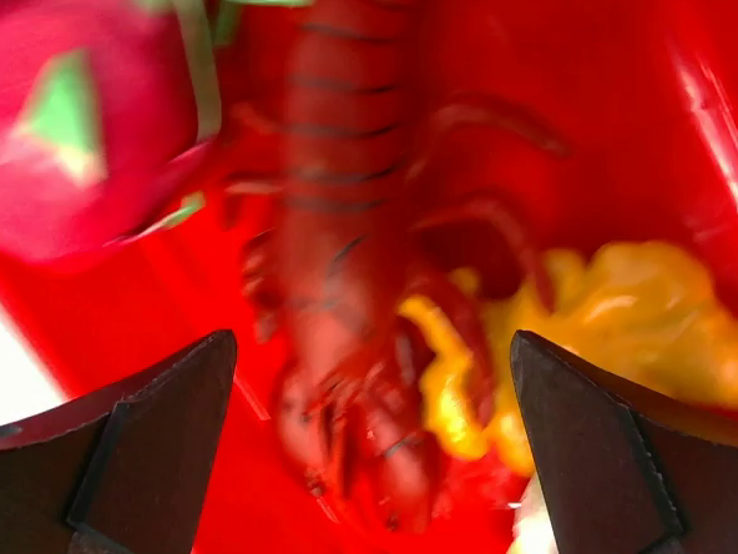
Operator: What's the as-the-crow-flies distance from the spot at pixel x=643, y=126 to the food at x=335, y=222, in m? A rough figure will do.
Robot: 0.11 metres
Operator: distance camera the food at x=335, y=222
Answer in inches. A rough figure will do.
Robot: 6 inches
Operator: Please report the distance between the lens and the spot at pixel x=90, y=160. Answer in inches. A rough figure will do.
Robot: 6 inches
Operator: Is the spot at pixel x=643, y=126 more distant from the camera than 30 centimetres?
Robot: no
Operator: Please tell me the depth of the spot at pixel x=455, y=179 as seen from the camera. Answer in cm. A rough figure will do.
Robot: 19 centimetres
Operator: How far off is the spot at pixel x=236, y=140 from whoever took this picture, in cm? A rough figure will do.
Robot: 19 centimetres
